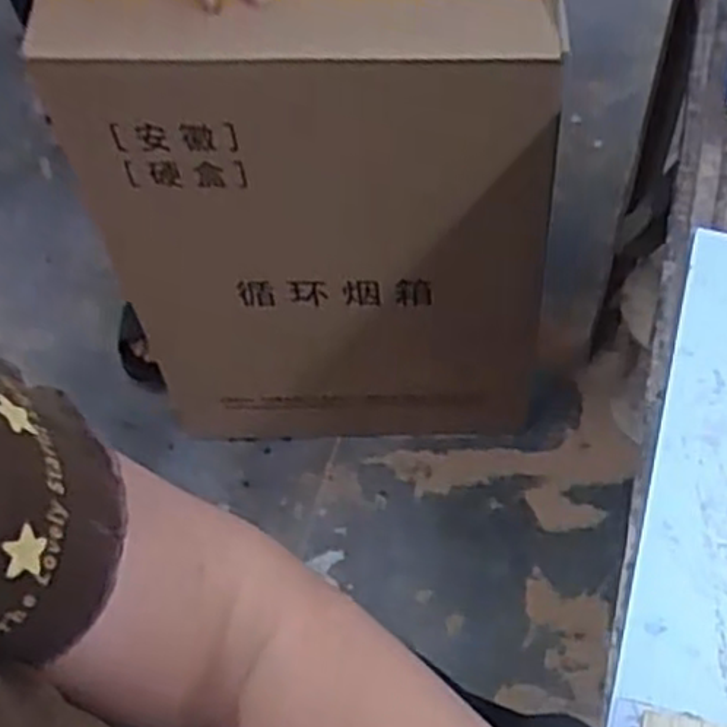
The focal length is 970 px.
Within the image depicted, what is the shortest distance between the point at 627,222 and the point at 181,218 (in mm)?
509

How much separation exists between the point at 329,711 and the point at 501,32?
71.3 cm

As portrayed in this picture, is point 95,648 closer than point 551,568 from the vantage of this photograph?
Yes

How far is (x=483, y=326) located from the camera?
3.826 ft

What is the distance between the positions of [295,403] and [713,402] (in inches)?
31.53

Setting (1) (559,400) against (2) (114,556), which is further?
(1) (559,400)

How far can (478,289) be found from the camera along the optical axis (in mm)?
1124

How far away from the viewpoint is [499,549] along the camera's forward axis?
121.2 cm

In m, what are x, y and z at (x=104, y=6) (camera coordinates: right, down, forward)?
(-0.219, -0.302, 0.943)

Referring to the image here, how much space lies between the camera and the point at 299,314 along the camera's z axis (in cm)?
114.6

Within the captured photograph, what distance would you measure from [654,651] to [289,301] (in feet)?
2.511

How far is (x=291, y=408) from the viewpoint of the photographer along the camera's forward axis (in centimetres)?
126.7

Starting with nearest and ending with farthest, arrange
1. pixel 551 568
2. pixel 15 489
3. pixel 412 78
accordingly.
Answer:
1. pixel 15 489
2. pixel 412 78
3. pixel 551 568

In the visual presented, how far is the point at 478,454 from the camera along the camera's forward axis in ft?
4.273

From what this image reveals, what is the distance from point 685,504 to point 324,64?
0.564 meters

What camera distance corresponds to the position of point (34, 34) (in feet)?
3.001

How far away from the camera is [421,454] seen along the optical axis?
1308mm

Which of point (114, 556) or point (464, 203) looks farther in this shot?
point (464, 203)

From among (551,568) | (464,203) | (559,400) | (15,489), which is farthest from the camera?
(559,400)

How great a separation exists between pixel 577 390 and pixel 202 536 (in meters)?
1.086

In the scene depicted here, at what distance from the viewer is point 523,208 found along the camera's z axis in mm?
1062

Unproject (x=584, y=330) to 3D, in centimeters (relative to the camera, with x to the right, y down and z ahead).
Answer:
(31.8, -4.7, 138.7)

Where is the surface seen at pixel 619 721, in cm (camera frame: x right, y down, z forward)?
(11.5, 16.0, 40.7)
